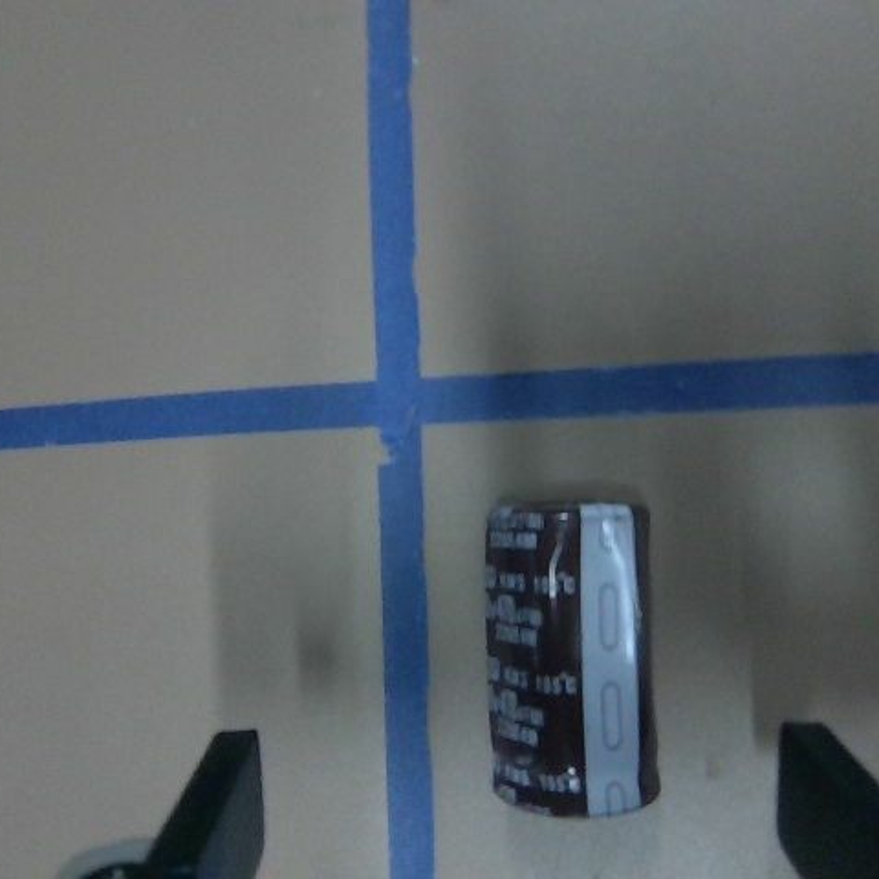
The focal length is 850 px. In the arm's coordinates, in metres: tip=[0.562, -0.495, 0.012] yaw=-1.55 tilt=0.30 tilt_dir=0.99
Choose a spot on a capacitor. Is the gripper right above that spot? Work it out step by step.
Capacitor: pixel (572, 658)
Spot straight below the gripper: (511, 746)
Gap right in the image ≈ 0.013 m
Gap up in the image ≈ 0.021 m
Image right, in the arm's axes = (cos(yaw), sin(yaw)) = (cos(-1.55), sin(-1.55)) = (0.021, -1.000)
Image up, in the arm's axes = (-sin(yaw), cos(yaw)) = (1.000, 0.021)
Move = gap right × image right + gap up × image up = 0.013 × (0.021, -1.000) + 0.021 × (1.000, 0.021) = (0.021, -0.013) m
Target = tip + move = (0.562, -0.495) + (0.021, -0.013) = (0.583, -0.508) m
Length of the move = √(0.021² + (-0.013)²) = 0.025 m
Lined up (within 0.02 m)? 0.025 ≥ 0.02, so no
